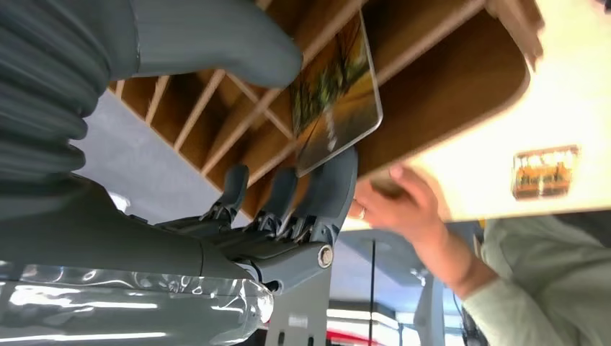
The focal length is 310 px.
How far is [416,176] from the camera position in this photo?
406 millimetres

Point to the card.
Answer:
(336, 93)

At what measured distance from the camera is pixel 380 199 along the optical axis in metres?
0.403
